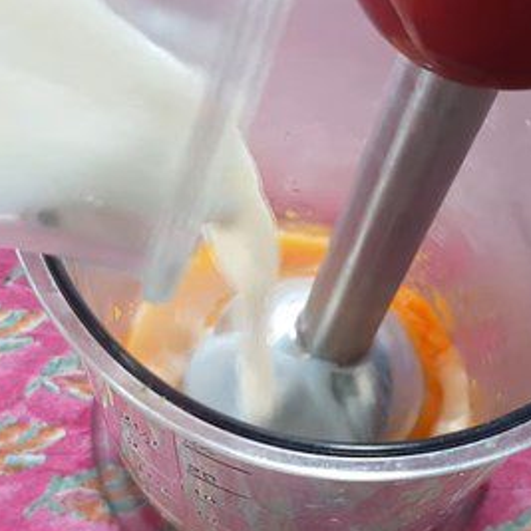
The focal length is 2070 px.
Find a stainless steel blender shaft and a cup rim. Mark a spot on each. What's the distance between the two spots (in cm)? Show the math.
Stainless steel blender shaft: at (388, 207), depth ≈ 42.1 cm
Cup rim: at (492, 430), depth ≈ 41.5 cm
Offset in the image plane ≈ 5.0 cm
Depth offset = 42.1 - 41.5 = 0.6 cm
Straight-line distance = √(offset in the image plane² + depth offset²) = √(5.0² + 0.6²) = 5.0 cm
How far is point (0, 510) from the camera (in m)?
0.520
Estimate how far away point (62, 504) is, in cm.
52.4
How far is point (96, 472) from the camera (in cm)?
52.9
